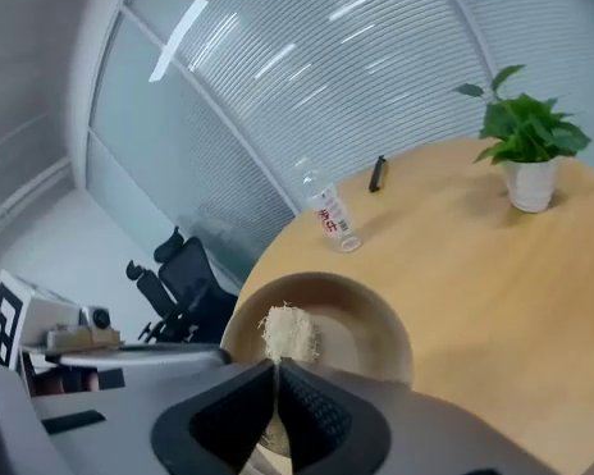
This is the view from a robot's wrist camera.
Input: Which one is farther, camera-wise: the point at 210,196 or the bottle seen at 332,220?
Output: the point at 210,196
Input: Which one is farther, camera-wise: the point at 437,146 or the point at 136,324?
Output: the point at 136,324
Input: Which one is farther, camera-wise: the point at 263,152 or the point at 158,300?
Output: the point at 158,300
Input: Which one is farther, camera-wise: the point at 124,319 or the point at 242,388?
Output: the point at 124,319
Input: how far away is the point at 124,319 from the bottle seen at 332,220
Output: 106.5 inches
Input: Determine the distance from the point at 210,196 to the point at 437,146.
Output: 50.9 inches
